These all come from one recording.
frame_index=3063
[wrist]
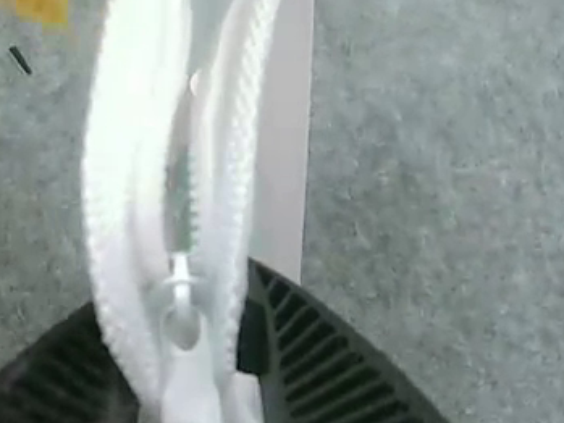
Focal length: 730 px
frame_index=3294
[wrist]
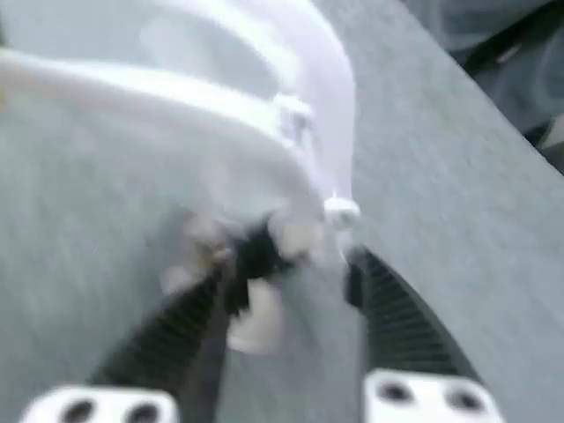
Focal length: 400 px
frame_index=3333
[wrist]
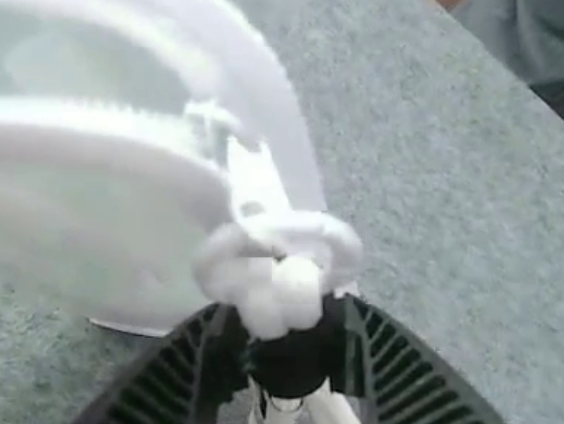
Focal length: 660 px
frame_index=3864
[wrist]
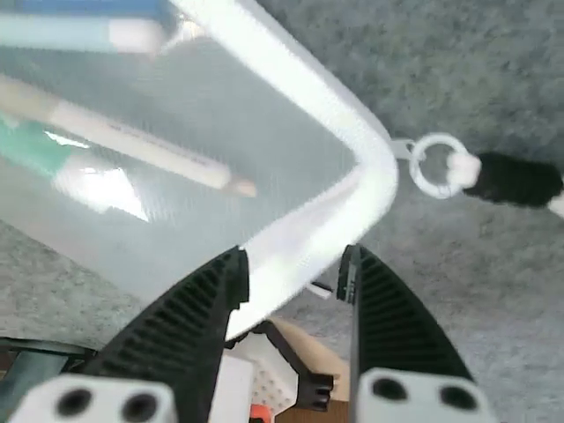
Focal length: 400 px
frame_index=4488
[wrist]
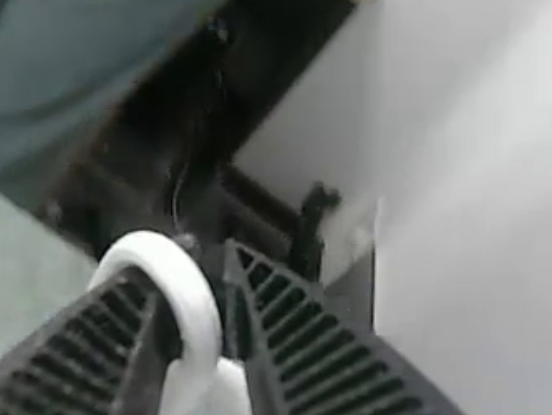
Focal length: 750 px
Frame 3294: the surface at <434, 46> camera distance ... 17.1 inches
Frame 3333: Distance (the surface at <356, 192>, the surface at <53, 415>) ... 7.8 inches
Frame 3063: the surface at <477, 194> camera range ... 13.4 inches
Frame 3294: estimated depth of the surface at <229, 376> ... 10.2 inches
